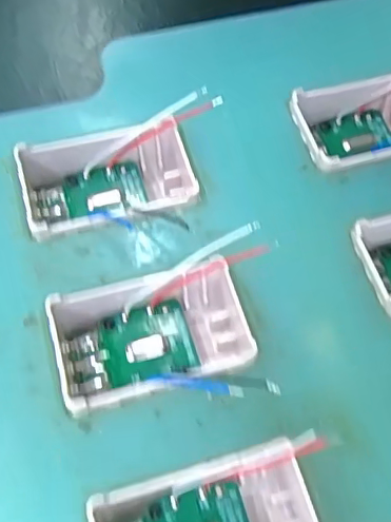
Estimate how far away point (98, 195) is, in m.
0.108
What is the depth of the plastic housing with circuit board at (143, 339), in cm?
10.0
